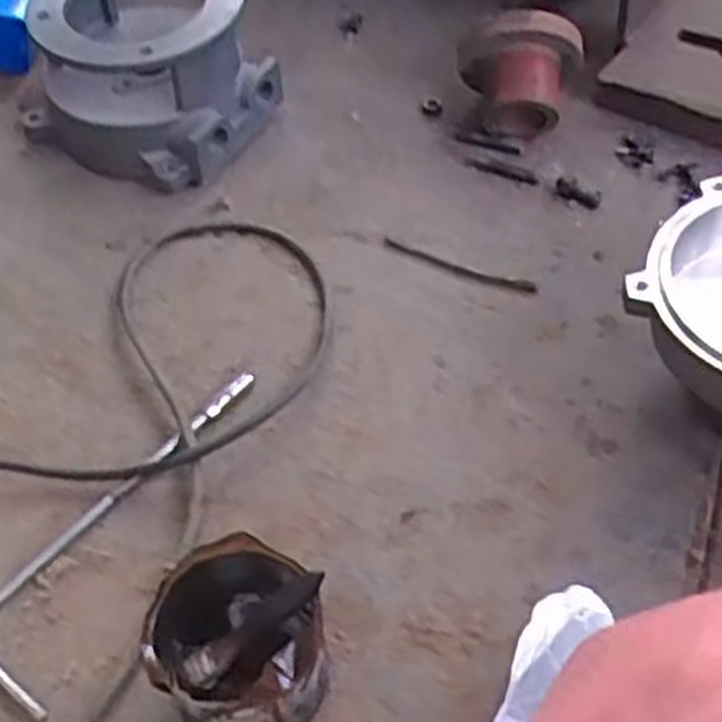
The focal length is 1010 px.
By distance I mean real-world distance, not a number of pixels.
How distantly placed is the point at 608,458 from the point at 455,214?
0.954 ft

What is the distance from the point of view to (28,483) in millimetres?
754

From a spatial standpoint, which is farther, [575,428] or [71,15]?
[71,15]

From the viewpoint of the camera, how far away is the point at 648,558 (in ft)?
2.241

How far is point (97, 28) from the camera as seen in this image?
101.7cm

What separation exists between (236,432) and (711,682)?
65.1cm

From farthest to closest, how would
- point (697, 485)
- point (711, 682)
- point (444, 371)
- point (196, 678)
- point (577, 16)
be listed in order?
1. point (577, 16)
2. point (444, 371)
3. point (697, 485)
4. point (196, 678)
5. point (711, 682)

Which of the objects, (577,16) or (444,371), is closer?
(444,371)

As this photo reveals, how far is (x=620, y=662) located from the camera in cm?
16.5

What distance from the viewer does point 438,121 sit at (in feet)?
3.292

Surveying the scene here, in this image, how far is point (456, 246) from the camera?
2.923 feet

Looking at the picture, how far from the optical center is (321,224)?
92.2 cm

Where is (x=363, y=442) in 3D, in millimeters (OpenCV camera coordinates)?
(2, 61, 764)

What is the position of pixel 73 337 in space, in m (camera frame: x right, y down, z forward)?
(-0.241, -0.020, 0.854)

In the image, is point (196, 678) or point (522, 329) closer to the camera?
point (196, 678)

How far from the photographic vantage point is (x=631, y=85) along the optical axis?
994 millimetres

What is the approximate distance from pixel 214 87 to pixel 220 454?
37.3 centimetres

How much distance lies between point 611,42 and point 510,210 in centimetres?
23.3

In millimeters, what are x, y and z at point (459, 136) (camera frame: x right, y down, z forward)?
(96, -219, 986)

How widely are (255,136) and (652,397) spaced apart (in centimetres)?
45.6

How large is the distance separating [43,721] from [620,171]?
67.2 cm

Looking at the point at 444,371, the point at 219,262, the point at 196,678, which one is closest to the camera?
the point at 196,678

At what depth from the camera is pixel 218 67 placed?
94.6 cm
